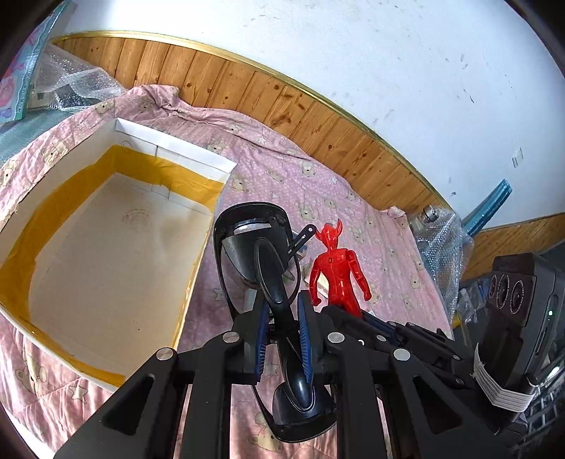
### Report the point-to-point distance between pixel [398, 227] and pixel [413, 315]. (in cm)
35

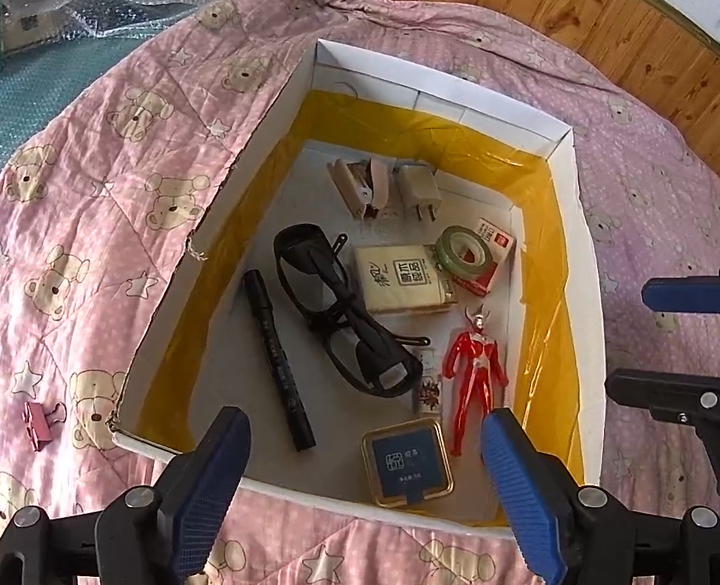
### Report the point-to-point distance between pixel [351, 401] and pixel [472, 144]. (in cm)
24

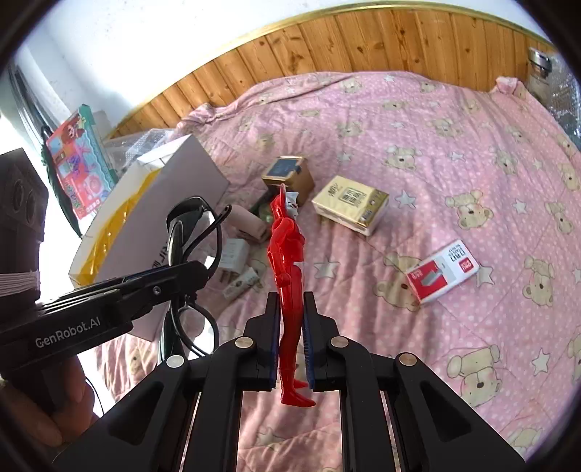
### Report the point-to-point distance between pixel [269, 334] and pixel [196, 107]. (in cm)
82

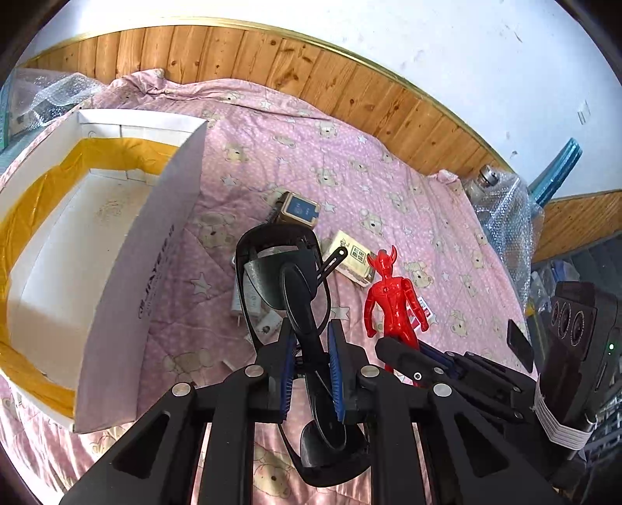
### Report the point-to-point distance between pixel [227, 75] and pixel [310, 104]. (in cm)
22

